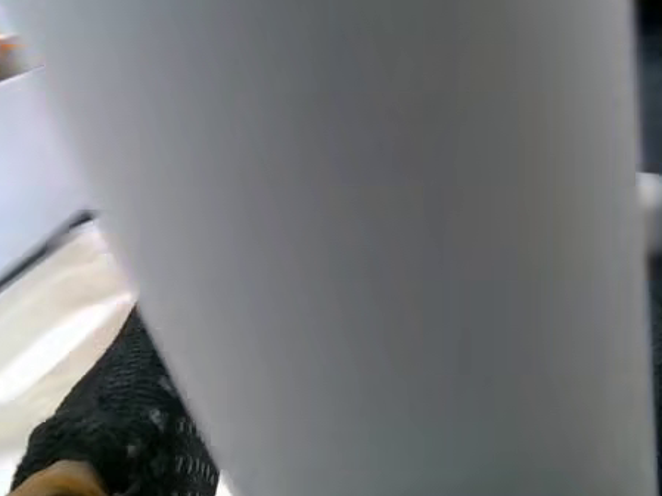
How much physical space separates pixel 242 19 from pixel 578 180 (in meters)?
0.032

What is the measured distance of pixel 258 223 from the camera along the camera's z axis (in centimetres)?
5.3

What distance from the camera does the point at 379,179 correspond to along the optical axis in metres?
0.050

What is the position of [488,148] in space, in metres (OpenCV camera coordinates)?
(0.013, -0.008, 0.049)

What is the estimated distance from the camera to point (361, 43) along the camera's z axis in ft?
0.152

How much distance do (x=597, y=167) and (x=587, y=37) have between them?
1.1 centimetres

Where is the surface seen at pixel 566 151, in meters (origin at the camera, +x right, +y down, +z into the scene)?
(0.020, -0.008, 0.051)

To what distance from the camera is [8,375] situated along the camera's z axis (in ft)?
1.283

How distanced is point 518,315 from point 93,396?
0.147 feet

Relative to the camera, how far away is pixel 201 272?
0.057 meters

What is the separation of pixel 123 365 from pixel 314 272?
28mm

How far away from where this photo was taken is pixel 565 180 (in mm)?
52

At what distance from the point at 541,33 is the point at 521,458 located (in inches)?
1.46

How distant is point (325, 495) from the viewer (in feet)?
0.187

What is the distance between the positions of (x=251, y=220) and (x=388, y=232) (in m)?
0.012

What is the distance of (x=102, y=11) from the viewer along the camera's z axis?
0.161ft

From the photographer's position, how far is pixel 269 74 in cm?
4.8

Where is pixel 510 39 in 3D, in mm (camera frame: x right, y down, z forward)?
(14, -17, 47)
